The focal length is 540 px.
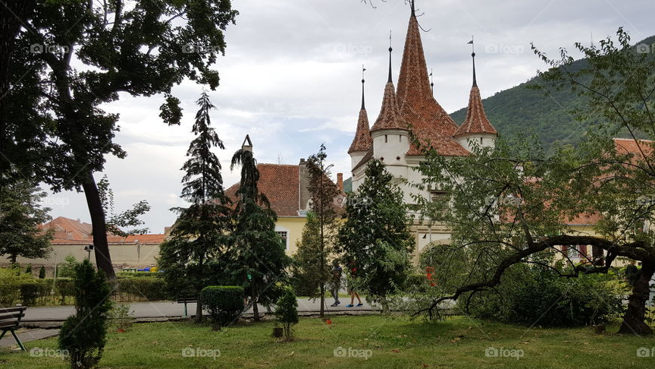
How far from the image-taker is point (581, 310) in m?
14.2

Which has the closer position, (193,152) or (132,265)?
(193,152)

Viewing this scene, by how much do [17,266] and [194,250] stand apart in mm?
16488

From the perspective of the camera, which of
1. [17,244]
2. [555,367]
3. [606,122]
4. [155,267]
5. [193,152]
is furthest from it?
[155,267]

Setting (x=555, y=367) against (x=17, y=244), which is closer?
(x=555, y=367)

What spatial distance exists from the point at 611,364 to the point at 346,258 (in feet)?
42.3

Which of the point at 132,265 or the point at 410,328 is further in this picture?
the point at 132,265

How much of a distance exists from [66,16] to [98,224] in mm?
8656

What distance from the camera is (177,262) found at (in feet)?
58.5

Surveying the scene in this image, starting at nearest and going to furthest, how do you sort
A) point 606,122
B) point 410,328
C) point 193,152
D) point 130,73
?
point 606,122, point 410,328, point 193,152, point 130,73

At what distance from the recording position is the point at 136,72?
21377mm

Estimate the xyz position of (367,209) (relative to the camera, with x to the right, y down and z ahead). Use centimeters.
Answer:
(159, 98, 2158)

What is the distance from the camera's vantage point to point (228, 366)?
29.7ft

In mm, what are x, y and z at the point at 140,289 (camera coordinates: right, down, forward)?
(-8968, 5041, 26203)

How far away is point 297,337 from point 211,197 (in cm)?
684

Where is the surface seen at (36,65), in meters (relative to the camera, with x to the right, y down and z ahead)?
(-9.75, -3.97, 18.25)

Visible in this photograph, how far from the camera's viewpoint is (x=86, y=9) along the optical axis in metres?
18.5

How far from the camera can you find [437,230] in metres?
36.5

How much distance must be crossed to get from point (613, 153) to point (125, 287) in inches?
853

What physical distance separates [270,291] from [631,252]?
1064 centimetres

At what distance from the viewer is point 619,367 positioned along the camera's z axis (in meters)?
8.34

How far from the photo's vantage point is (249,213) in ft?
58.4

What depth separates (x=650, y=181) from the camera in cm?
1123
